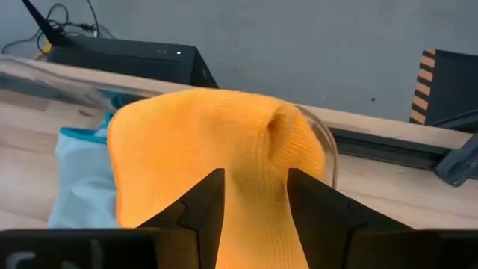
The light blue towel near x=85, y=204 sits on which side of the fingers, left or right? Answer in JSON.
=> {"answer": "left"}
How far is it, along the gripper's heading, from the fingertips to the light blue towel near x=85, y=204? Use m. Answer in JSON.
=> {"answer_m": 0.098}
